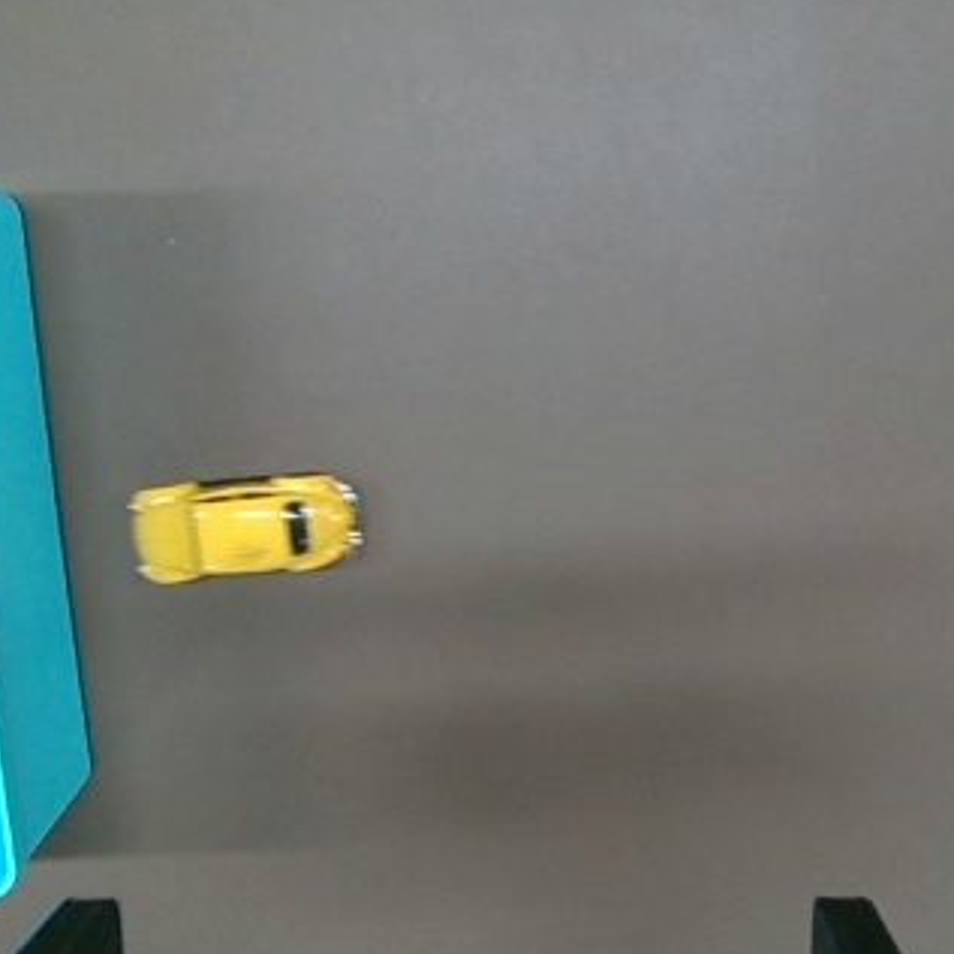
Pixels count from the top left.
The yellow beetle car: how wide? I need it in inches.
The yellow beetle car has a width of 1.7 inches.
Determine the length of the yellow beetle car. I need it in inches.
Lengthwise, the yellow beetle car comes in at around 4.3 inches.
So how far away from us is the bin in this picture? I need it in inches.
The distance between the lens and the bin is 20.9 inches.
